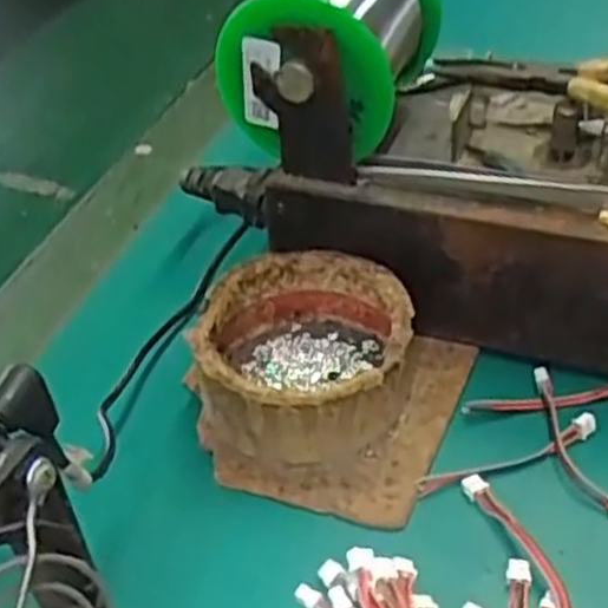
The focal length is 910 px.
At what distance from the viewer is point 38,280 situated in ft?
1.393

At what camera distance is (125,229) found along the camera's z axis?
0.467 meters

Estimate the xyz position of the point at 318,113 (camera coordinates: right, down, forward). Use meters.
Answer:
(0.006, -0.072, 0.350)

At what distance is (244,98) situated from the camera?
0.357 metres

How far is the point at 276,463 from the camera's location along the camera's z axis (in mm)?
339

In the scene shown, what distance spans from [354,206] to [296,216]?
28mm

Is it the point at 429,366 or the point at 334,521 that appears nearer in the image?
the point at 334,521

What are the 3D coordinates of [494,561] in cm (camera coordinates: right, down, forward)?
(6.5, 8.8, 30.5)

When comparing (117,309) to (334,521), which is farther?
(117,309)

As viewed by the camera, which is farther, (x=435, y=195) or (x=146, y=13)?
(x=146, y=13)

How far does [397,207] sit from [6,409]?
194 millimetres

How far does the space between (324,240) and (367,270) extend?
0.97 inches

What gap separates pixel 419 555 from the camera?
0.999 feet

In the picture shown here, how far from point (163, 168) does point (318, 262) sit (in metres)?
0.168

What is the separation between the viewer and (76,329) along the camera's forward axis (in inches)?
16.88

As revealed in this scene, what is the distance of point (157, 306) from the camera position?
17.03 inches

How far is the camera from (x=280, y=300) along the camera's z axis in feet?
1.288

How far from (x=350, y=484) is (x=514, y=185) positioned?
0.129 metres

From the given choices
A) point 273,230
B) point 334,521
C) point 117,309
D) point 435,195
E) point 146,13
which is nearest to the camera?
point 334,521

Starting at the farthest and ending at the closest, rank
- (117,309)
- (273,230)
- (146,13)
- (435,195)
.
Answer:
(146,13) > (117,309) > (273,230) > (435,195)

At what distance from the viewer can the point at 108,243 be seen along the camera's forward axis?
0.455m

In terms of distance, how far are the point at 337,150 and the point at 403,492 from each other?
0.133 meters

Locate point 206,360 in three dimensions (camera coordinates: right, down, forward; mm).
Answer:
(-35, 21, 330)
